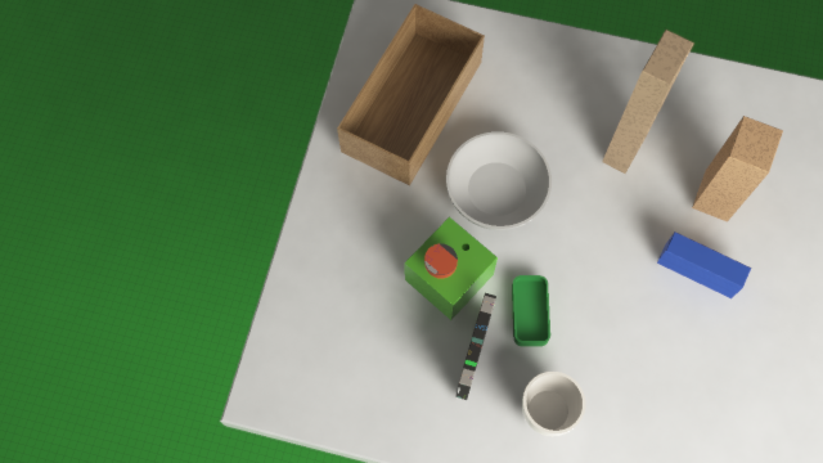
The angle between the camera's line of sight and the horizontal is 70 degrees.
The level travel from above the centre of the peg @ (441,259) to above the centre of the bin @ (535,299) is 9.4 cm.
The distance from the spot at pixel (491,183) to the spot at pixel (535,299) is 12.9 cm.
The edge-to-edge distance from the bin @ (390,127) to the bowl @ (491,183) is 2.8 cm.
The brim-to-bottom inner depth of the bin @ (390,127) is 5.3 cm.
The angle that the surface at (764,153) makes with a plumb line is 90 degrees.
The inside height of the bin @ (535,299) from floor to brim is 1.2 cm.
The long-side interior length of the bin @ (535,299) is 6.3 cm.
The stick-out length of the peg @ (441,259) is 1.1 cm.
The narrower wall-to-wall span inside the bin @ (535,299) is 3.0 cm.
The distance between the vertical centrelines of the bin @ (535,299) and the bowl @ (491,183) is 13.3 cm.
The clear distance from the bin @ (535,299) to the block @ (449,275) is 2.1 cm.
